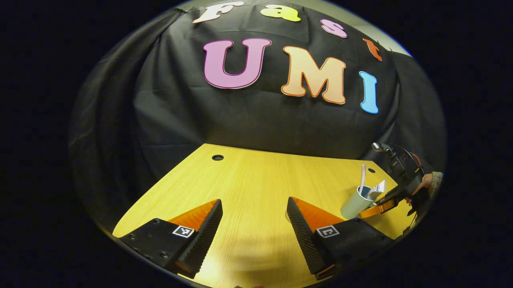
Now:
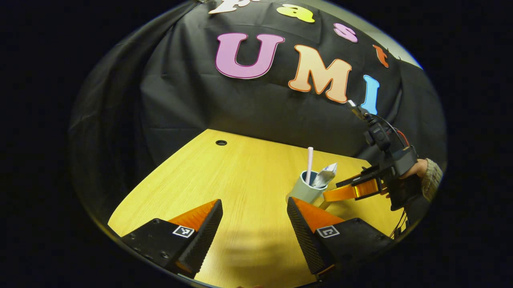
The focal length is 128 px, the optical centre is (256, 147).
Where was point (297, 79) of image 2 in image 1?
[290, 83]
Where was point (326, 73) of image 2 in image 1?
[319, 73]
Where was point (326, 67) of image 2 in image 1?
[319, 67]
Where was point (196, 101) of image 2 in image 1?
[190, 115]
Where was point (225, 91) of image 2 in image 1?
[217, 102]
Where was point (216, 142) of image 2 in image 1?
[213, 157]
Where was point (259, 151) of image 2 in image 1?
[258, 163]
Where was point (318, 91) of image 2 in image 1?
[314, 94]
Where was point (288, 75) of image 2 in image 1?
[280, 79]
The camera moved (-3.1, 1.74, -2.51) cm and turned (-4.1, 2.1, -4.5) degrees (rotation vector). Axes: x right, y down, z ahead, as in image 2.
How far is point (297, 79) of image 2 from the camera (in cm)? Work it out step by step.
Match in image 1: (290, 83)
Lens distortion: too large to triangulate
Depth: about 49.3 cm
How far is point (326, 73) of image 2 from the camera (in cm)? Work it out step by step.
Match in image 1: (319, 73)
Lens distortion: too large to triangulate
Depth: about 46.6 cm
